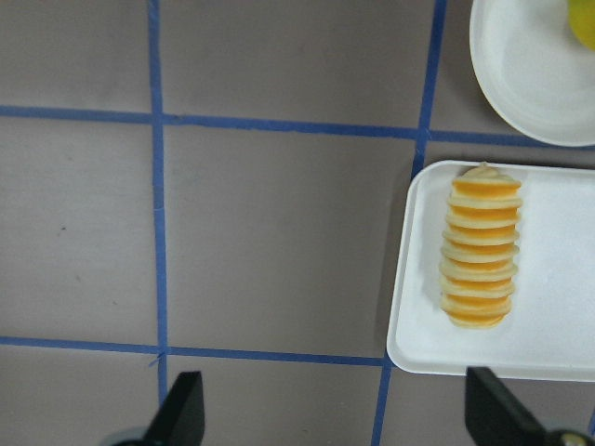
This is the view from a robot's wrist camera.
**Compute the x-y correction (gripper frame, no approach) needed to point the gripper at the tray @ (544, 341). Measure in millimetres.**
Right 240 mm, down 96 mm.

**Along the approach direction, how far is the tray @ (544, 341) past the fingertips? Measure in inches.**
About 10.9 in.

